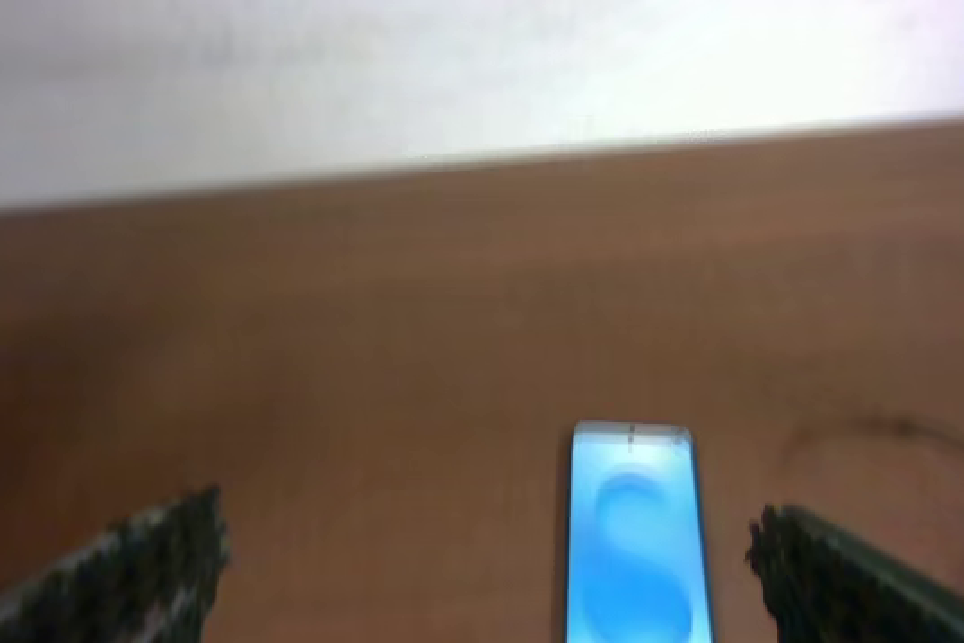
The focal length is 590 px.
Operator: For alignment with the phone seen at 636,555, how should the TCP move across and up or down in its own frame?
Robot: Shift 7.6 cm right and 18.7 cm down.
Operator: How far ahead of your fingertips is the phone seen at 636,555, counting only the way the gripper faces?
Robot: Still 16.4 cm.
